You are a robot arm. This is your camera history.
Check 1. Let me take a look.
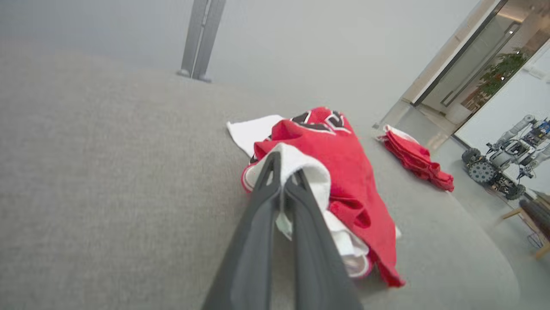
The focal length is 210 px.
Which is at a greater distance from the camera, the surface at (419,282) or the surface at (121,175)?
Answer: the surface at (419,282)
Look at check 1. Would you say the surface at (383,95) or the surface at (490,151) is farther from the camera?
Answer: the surface at (490,151)
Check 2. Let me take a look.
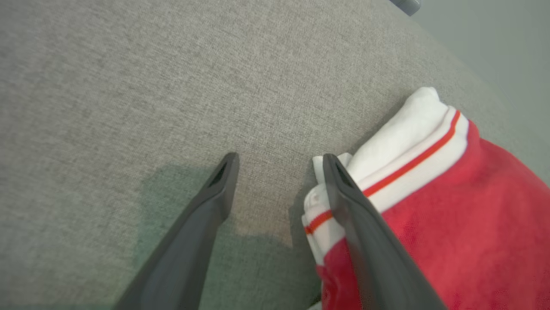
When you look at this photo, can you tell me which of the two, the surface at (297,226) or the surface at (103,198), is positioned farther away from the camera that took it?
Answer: the surface at (297,226)
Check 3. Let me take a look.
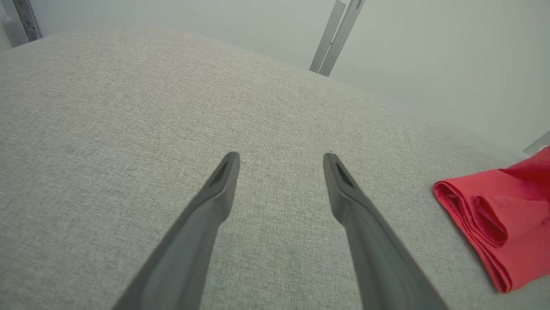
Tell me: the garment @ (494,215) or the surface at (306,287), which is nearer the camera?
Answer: the surface at (306,287)
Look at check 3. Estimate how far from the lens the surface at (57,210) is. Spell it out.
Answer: thirteen centimetres
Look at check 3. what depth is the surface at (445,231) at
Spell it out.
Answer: twenty centimetres
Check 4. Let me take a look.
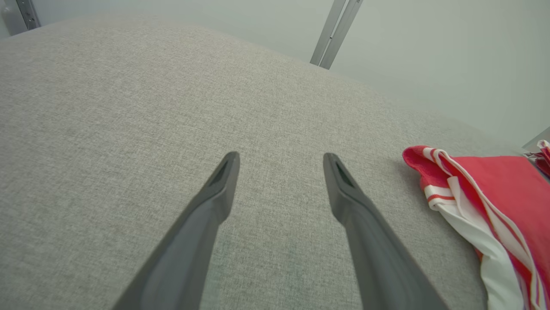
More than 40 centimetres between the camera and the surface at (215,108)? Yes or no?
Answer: no
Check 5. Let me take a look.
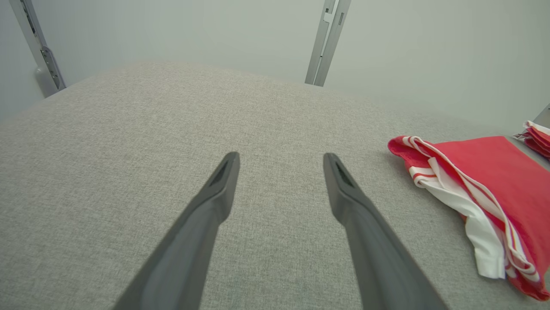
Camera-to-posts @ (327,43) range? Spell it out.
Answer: seventy-two centimetres
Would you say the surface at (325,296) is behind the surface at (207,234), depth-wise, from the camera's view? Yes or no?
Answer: yes
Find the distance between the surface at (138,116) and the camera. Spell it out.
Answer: twenty-seven centimetres
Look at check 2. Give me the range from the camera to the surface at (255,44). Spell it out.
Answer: twelve centimetres
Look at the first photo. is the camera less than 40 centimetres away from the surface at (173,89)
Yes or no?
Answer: yes
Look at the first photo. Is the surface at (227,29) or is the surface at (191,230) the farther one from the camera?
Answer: the surface at (227,29)
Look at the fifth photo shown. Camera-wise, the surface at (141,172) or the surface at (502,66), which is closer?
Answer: the surface at (141,172)
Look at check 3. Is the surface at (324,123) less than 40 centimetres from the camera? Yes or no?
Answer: yes
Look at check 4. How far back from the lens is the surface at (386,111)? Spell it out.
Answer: thirty-three centimetres
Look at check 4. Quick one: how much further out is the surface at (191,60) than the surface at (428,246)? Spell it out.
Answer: ten centimetres
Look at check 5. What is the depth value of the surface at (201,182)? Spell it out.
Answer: twenty-one centimetres
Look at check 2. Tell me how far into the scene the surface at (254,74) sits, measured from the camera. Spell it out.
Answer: eleven centimetres
